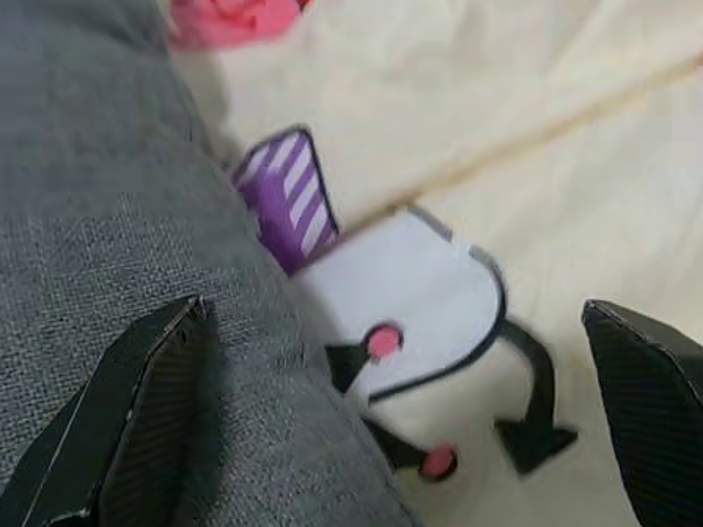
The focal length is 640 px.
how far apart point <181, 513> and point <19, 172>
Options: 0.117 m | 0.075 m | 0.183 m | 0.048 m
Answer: 0.075 m
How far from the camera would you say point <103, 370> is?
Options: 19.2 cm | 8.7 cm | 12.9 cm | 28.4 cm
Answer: 8.7 cm
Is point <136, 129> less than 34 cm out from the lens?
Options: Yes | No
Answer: Yes
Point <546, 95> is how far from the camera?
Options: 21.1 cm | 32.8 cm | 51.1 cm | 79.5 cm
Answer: 21.1 cm
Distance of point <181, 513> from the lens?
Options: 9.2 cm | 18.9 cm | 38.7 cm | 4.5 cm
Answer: 9.2 cm
